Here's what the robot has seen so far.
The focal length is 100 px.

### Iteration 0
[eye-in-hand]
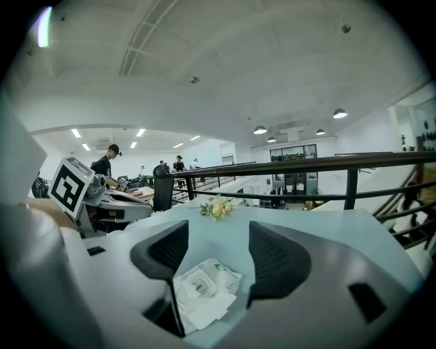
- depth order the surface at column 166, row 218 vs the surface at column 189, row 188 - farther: the surface at column 189, row 188
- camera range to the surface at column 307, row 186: 5.30 m
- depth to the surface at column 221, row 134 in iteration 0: 4.28 m
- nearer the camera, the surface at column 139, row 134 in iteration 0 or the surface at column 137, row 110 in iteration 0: the surface at column 137, row 110 in iteration 0

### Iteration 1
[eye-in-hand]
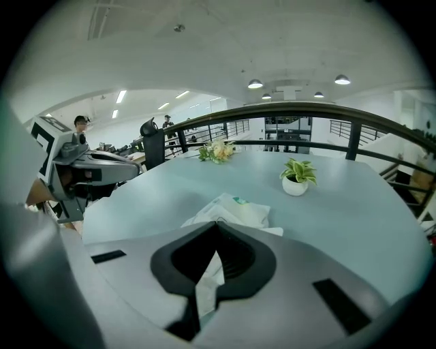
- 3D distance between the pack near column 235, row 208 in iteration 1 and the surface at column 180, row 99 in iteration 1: 6.62 m
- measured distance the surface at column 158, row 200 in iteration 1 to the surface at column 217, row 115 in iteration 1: 0.67 m
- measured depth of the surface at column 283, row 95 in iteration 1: 4.16 m
